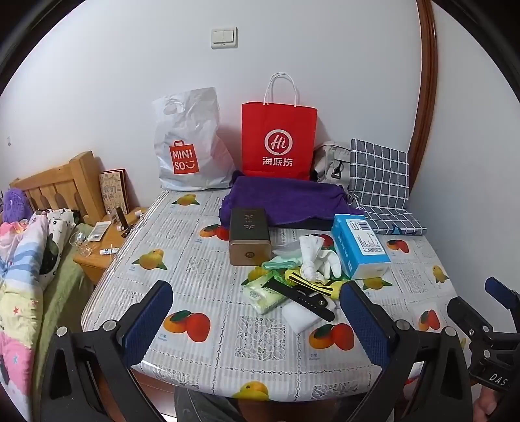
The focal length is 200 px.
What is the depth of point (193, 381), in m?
0.22
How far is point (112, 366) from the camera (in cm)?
4.1
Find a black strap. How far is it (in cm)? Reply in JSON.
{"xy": [305, 297], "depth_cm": 30.9}
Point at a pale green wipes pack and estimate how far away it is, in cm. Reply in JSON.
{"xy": [263, 292], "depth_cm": 33.1}
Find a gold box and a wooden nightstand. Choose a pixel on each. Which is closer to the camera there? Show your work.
Gold box: pixel (247, 237), depth ≈ 38.0 cm
Wooden nightstand: pixel (97, 247), depth ≈ 62.5 cm
Compare the depths: 38.0 < 62.5
Closer to the camera: gold box
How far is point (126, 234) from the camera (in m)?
0.69
